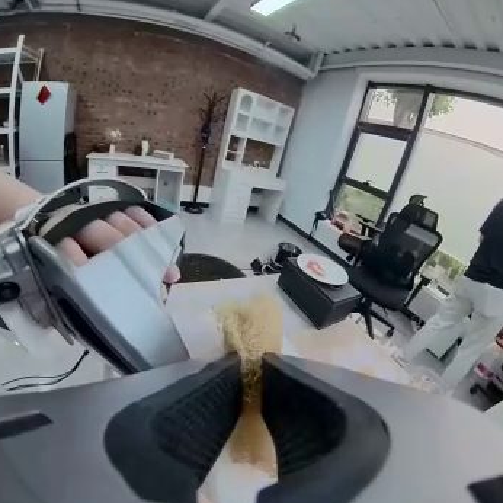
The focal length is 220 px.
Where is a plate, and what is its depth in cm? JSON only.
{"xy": [323, 269], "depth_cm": 60.0}
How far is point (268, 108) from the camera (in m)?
3.178
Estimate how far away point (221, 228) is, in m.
3.051
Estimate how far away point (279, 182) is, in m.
3.579
